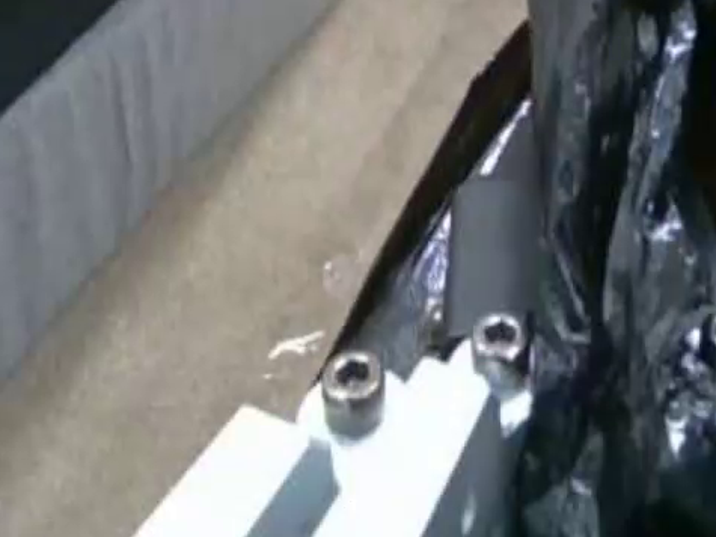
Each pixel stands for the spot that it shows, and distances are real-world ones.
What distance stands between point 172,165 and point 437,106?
303 millimetres

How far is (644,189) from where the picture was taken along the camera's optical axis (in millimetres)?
99

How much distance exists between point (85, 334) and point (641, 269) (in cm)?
64.5

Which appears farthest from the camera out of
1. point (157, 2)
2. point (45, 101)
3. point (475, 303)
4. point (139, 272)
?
point (139, 272)

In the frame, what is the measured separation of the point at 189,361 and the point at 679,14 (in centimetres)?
61.7

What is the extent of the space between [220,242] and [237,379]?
4.64 inches

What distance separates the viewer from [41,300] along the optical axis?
2.103ft

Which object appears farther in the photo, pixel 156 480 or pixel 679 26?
pixel 156 480

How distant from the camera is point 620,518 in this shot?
9.4cm

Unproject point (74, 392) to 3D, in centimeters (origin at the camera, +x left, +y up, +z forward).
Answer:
(22.2, -7.2, 65.9)

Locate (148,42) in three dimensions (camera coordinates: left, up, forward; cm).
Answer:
(17.1, 14.3, 65.0)

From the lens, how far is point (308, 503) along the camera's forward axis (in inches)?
3.44

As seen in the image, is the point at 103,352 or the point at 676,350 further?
the point at 103,352

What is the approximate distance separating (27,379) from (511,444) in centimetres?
62.5

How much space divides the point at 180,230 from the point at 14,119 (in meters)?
0.220

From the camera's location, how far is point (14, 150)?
554 mm

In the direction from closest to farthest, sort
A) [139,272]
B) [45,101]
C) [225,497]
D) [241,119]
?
[225,497] → [45,101] → [139,272] → [241,119]

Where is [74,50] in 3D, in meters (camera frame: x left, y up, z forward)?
(0.202, 0.121, 0.577)

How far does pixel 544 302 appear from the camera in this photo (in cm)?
10.2

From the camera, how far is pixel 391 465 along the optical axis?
0.274ft

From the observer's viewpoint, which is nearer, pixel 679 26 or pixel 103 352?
pixel 679 26

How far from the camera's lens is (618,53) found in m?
0.102

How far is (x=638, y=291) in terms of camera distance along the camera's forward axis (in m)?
0.097
